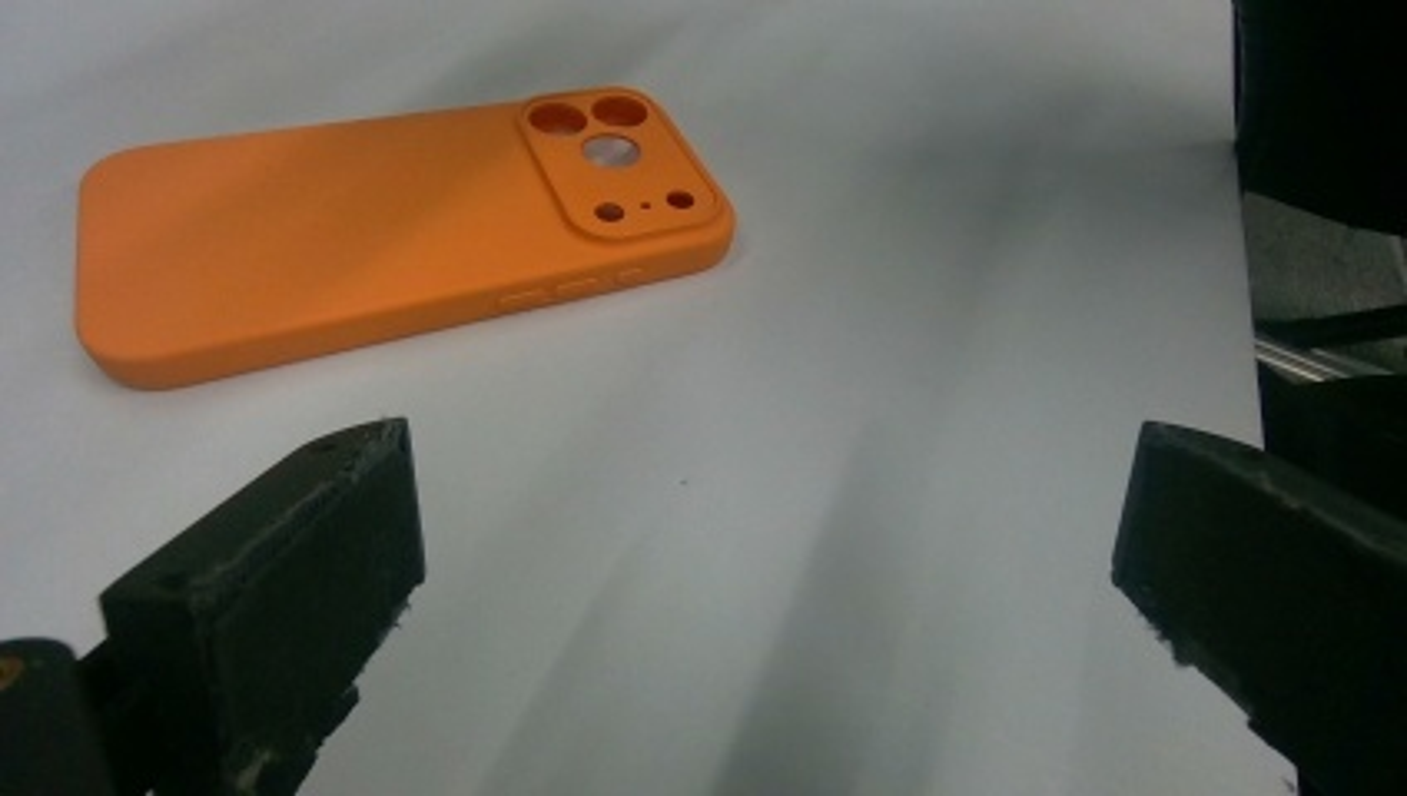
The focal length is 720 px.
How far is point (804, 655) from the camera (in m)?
0.138
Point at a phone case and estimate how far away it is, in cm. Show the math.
Position in the image: (363, 233)
Opposite edges: (77, 277), (722, 194)
Apparent size = sqrt((722 - 77)**2 + (277 - 194)**2) = 650 px
Actual size ~ 15.0 cm
Distance = focal length * actual size / apparent size = 720 * 15.0 / 650 = 16.6 cm
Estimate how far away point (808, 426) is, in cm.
17.3
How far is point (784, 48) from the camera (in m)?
0.288
